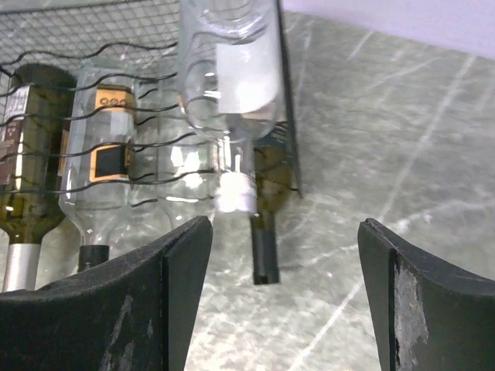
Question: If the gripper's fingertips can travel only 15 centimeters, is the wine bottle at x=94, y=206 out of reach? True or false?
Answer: True

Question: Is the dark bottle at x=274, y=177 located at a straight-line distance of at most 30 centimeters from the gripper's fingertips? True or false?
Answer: True

